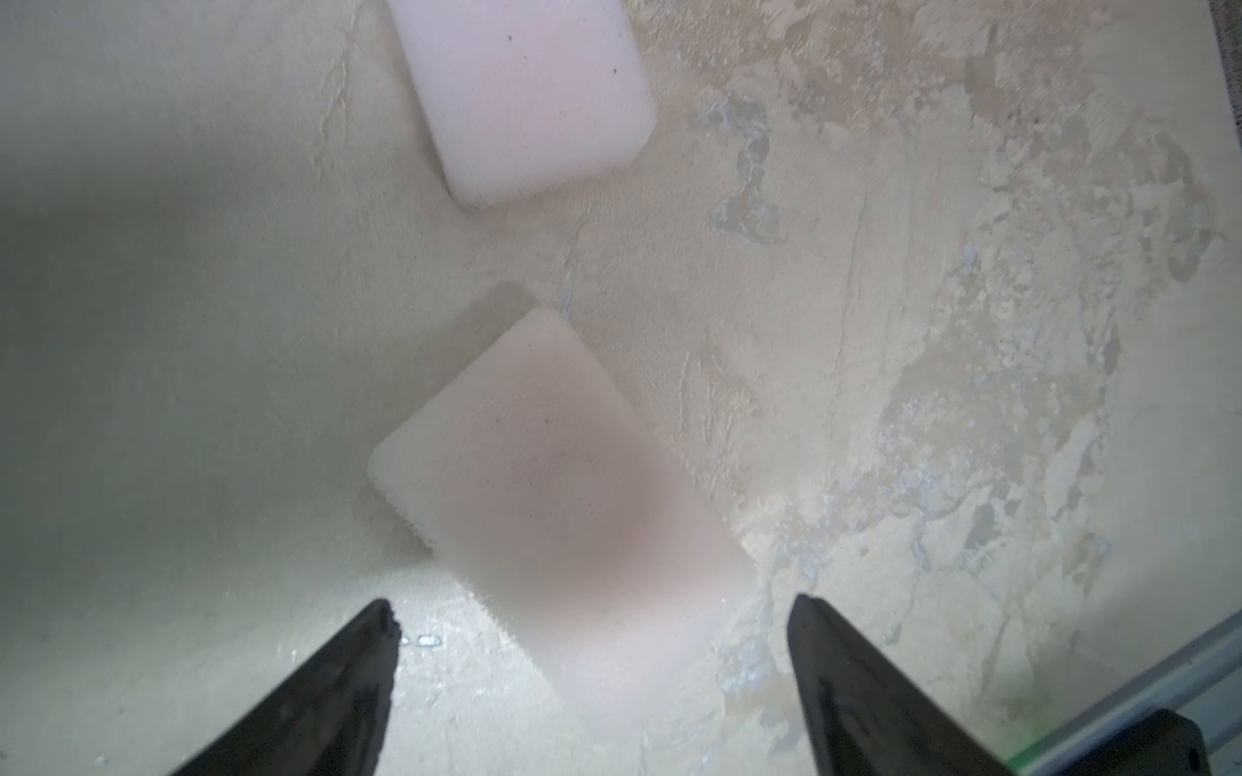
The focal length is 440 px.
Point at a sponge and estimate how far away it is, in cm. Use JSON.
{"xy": [532, 90], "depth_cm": 12.5}
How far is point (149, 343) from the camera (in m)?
0.126
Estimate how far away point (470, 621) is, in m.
0.145
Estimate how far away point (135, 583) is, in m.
0.124
